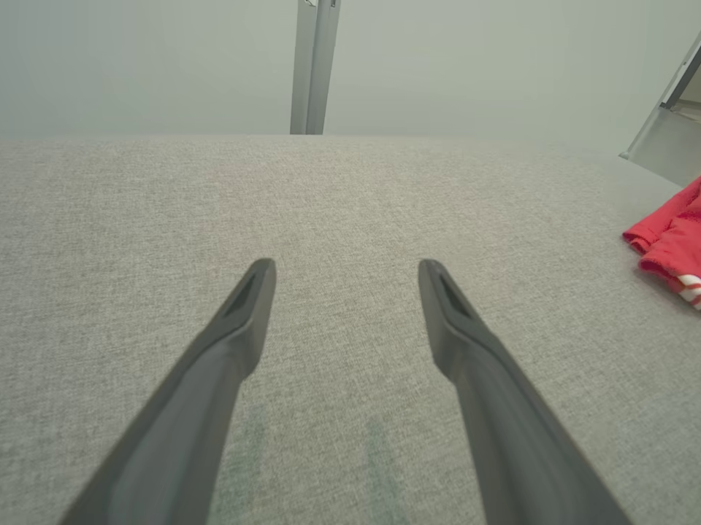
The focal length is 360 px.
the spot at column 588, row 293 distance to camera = 23.1 cm
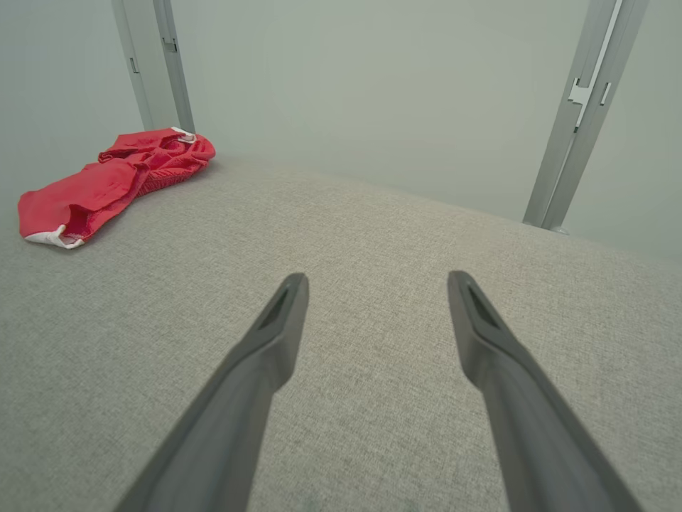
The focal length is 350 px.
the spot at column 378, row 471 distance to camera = 16.9 cm
